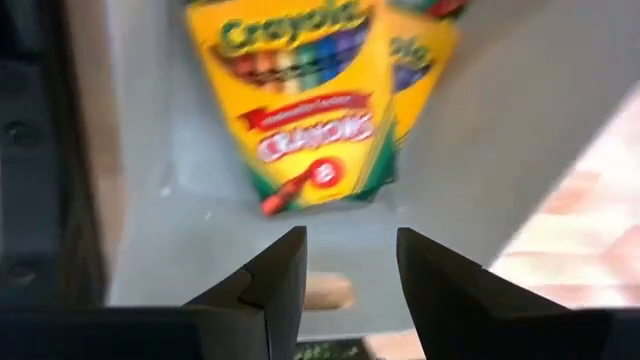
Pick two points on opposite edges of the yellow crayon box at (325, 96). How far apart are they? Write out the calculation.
Real span ≈ 7.2 cm
Edge pixels: (223, 109), (392, 88)
Span in pixels = √((392 - 223)² + (109 - 88)²) = 170 px
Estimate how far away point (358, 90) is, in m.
0.14
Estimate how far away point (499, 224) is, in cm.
12.7
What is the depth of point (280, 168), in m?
0.15
